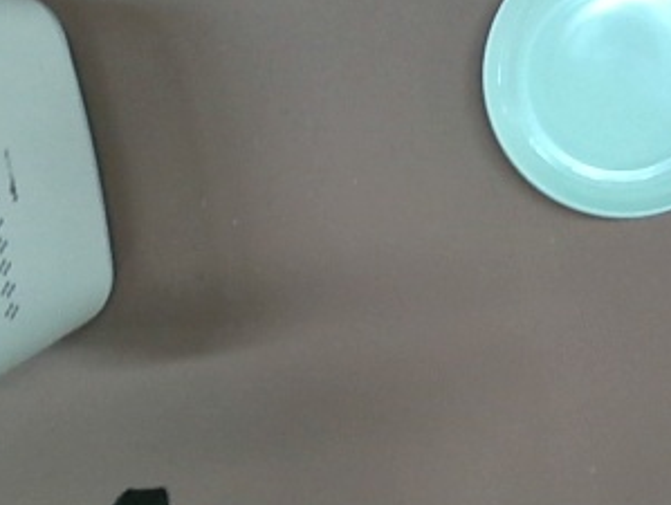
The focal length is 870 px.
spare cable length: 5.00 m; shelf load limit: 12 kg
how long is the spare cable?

5.00 m

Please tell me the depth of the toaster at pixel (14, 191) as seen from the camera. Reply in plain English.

It's about 56.1 cm away.

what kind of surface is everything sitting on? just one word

tabletop

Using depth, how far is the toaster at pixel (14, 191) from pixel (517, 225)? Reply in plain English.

33.1 cm

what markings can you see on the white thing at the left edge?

it has a few rows of short dark slanted dashes, with a thin dark mark above them.

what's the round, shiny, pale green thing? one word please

plate

